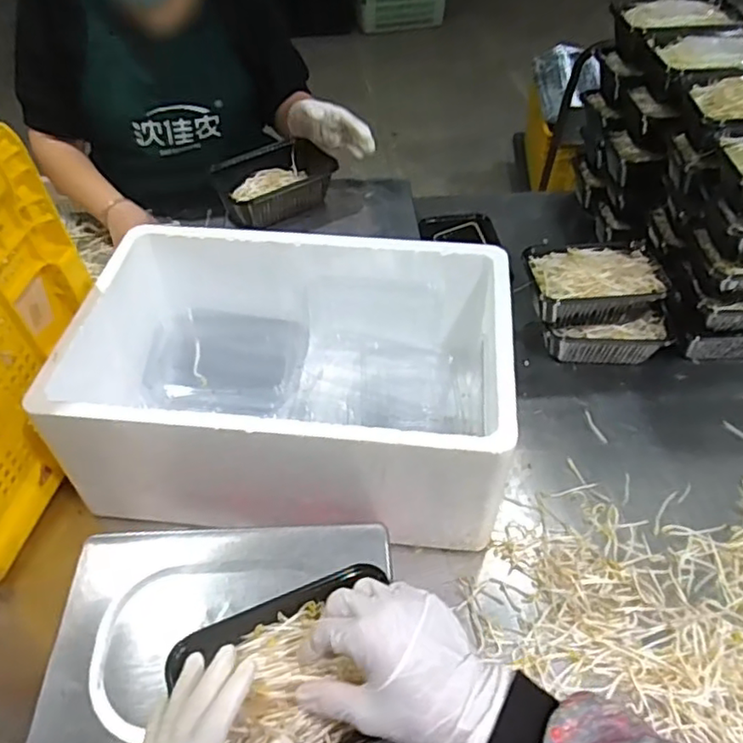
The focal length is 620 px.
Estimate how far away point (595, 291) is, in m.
0.836
